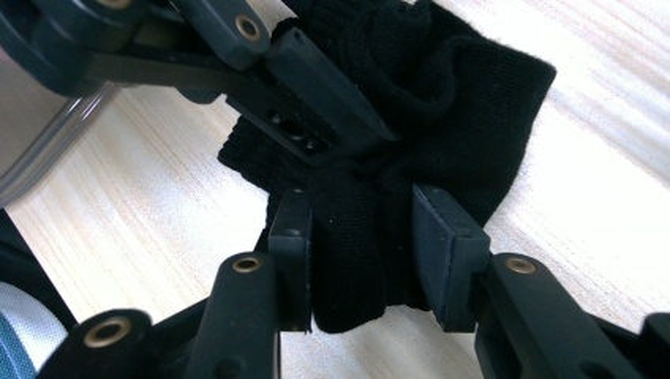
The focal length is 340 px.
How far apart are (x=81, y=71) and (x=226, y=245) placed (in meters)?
0.082

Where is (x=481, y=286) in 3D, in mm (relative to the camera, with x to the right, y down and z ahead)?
(29, 19, 67)

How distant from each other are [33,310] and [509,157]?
0.217 m

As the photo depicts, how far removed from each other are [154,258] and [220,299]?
0.098 metres

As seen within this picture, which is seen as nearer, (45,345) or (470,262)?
(470,262)

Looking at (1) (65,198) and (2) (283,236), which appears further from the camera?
(1) (65,198)

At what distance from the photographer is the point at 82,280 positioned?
0.475 feet

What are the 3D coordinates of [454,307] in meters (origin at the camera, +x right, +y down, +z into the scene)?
(0.024, 0.024, 0.069)

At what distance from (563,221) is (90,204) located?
0.604 feet

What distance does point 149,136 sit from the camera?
0.484 feet

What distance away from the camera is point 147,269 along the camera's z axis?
13.9 centimetres

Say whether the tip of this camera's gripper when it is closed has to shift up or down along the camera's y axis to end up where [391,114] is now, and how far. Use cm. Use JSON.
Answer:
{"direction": "up", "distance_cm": 2.4}

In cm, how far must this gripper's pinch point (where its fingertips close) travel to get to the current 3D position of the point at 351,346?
4.8

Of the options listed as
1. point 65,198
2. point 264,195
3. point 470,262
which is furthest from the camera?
point 65,198

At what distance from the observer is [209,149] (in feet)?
0.460

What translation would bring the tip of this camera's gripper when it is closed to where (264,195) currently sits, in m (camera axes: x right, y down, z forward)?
(-0.036, -0.004, 0.019)

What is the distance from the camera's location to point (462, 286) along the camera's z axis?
6.9 cm

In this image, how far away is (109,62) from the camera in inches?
2.53

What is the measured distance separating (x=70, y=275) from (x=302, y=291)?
0.438 feet

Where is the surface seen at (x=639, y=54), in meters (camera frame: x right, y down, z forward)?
(0.098, -0.043, 0.110)

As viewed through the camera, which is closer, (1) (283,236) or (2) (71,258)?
(1) (283,236)

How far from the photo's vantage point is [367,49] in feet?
0.268

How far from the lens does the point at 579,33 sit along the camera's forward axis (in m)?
0.115

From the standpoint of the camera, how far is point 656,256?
10.2cm

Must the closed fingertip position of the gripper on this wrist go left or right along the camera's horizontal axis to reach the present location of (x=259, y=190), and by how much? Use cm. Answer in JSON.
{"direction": "left", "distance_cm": 3.8}

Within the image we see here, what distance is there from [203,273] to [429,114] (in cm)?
10.4

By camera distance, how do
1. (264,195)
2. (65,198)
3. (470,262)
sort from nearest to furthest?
1. (470,262)
2. (264,195)
3. (65,198)
